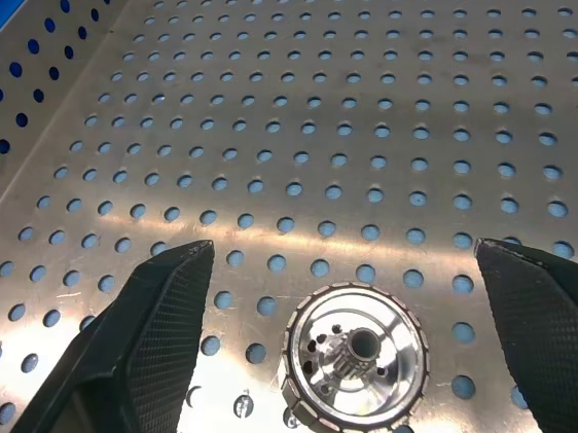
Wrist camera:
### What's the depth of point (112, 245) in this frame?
21.7 centimeters

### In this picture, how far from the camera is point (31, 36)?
24.2 centimeters

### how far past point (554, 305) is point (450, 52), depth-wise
17.5 centimeters

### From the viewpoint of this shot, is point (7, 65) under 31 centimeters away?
Yes

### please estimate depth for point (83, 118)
26.6 centimeters

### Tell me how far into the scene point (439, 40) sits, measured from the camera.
25.2 centimeters

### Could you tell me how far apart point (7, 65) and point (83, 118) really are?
4.9 centimeters

